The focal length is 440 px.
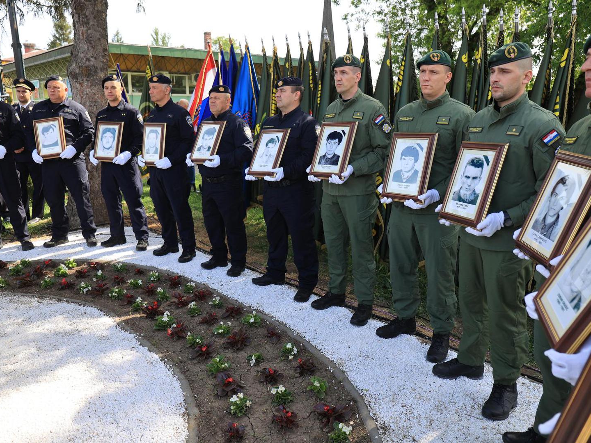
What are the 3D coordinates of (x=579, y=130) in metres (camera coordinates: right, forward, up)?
(1.42, 2.21, 0.46)

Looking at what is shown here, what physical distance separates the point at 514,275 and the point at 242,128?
3504 mm

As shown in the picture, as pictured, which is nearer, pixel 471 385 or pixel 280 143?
pixel 471 385

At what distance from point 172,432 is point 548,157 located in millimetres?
2722

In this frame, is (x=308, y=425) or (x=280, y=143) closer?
(x=308, y=425)

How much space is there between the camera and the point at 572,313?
4.85ft

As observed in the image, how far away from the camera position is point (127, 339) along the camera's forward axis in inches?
150

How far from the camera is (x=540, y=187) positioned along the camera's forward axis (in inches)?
89.4

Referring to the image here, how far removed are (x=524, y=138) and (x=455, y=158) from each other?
30.5 inches

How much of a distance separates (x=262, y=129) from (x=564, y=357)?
12.5 feet

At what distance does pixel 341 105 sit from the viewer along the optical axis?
159 inches

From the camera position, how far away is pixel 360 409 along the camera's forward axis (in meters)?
2.84

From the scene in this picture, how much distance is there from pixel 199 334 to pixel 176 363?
488mm

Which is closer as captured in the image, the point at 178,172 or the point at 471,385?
the point at 471,385

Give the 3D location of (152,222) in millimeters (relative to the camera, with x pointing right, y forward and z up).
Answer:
(-2704, 8227, -26)

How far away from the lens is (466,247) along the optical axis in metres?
2.92

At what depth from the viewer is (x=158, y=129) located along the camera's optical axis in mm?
5711

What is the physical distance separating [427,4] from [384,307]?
12.5 metres

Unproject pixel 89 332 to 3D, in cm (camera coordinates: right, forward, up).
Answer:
(-187, 393, -101)

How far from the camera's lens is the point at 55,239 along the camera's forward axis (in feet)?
21.9

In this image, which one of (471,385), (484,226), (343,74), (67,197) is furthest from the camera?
(67,197)

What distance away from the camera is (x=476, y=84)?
493 centimetres

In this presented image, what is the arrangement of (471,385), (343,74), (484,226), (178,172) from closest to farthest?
(484,226) → (471,385) → (343,74) → (178,172)
